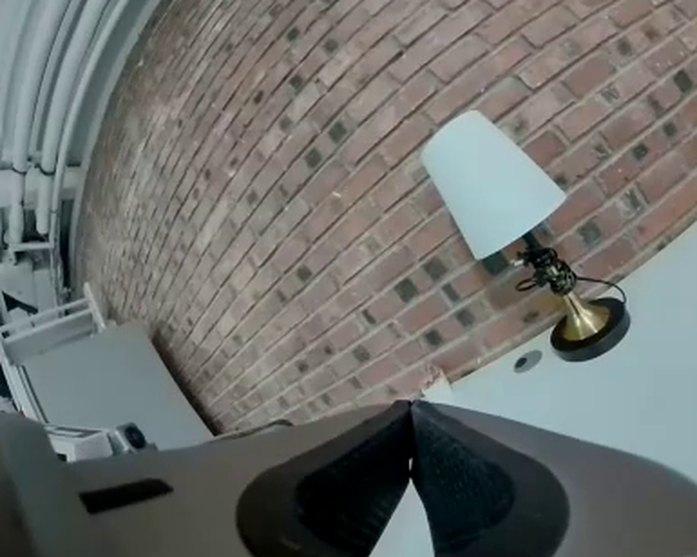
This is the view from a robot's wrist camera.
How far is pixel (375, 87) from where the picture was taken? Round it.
19 inches
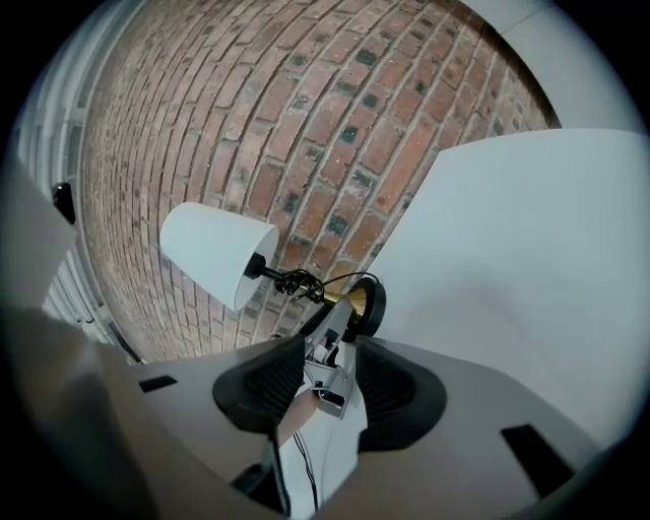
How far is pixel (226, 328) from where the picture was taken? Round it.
19 inches
